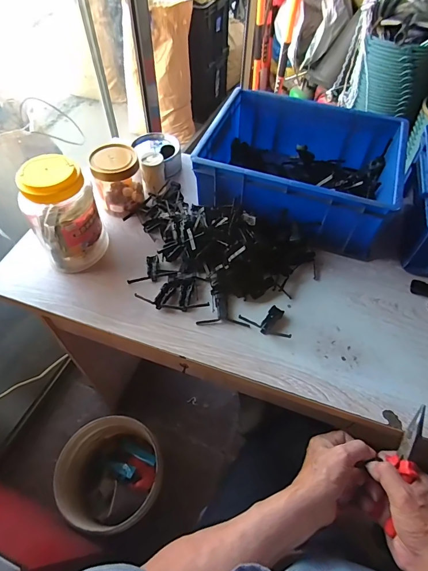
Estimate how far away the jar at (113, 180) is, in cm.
64.1
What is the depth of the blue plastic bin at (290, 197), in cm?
66.2
